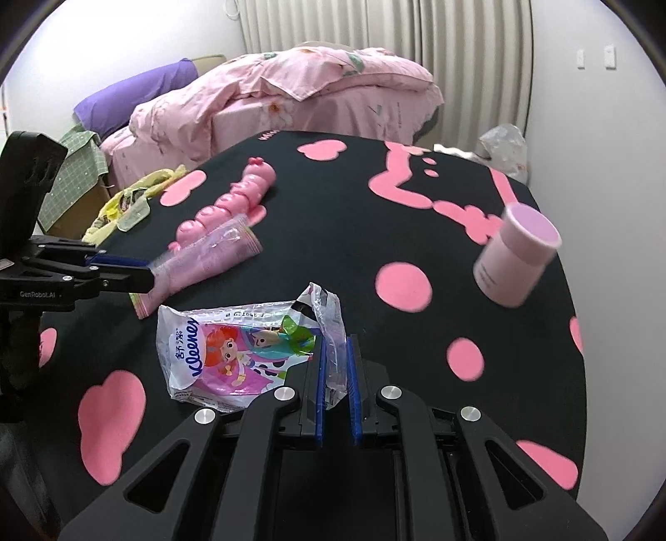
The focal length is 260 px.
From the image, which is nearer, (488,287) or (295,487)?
(295,487)

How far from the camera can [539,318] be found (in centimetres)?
16.0

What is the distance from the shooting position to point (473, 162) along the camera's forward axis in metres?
0.356

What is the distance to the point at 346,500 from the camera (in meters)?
0.092

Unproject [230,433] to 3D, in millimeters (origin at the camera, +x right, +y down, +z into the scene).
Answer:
(-31, 47, 64)

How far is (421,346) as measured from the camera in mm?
151

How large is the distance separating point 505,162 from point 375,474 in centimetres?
176.8

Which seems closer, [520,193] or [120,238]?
[120,238]

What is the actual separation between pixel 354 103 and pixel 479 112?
1765 mm

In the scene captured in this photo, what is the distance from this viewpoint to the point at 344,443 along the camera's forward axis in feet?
0.373

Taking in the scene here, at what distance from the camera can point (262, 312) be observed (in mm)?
134

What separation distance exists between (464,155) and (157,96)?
2.536 metres

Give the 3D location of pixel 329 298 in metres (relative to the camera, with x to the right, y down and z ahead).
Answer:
(-0.002, 0.009, 0.131)

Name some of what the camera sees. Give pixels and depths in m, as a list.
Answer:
- table [333,233]: 0.223 m
- Kleenex tissue packet [233,354]: 0.119 m

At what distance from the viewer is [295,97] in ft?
1.219

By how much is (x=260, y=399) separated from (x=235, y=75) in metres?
0.795

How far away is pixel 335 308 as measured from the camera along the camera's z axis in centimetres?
13.0

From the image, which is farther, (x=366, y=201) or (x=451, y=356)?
(x=366, y=201)
